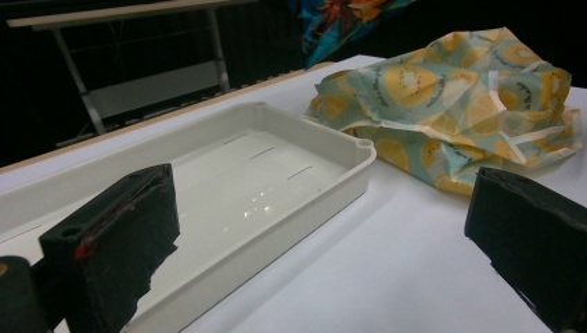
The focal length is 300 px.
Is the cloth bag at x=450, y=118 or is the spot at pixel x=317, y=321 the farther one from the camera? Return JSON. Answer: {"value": "cloth bag at x=450, y=118"}
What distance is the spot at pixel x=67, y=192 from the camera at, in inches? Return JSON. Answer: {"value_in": 11.3}
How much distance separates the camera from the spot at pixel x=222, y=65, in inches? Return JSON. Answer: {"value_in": 74.2}
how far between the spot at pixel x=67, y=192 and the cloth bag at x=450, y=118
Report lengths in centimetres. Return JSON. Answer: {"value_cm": 36.8}
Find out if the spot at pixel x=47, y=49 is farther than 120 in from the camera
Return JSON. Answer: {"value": false}
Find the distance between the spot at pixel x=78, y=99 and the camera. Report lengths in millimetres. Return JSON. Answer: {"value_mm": 1550}
